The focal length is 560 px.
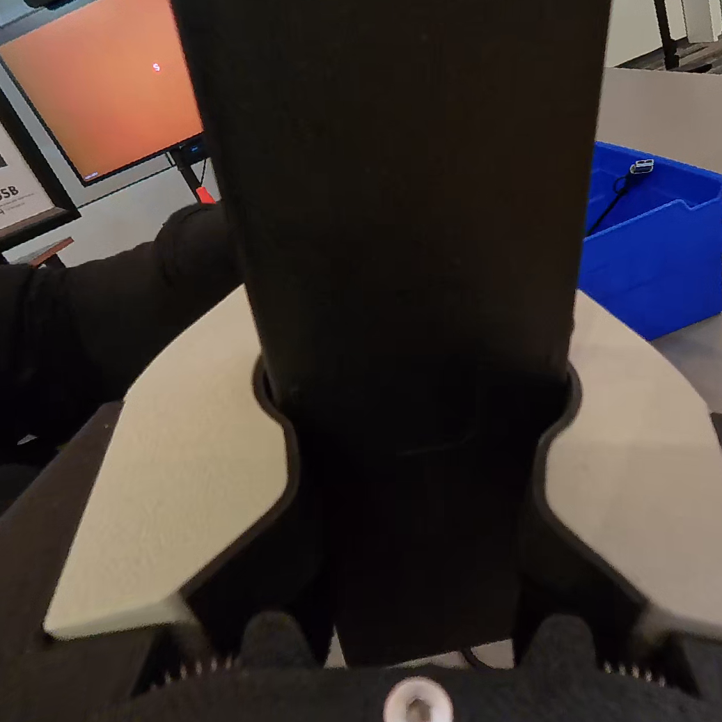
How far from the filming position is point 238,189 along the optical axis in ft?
0.224

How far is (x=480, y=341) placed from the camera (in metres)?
0.081

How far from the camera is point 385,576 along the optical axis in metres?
0.108

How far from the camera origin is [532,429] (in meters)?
0.091

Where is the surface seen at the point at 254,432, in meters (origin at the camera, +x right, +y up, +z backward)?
(-0.015, -0.010, -0.086)

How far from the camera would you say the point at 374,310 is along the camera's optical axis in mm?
77

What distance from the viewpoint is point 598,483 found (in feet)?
0.243

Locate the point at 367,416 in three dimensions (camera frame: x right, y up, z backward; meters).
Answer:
(0.002, -0.008, -0.088)

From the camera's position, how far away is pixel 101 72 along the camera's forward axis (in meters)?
3.494

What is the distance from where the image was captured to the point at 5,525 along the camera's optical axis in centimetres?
7.6

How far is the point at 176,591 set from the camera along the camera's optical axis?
0.218 ft
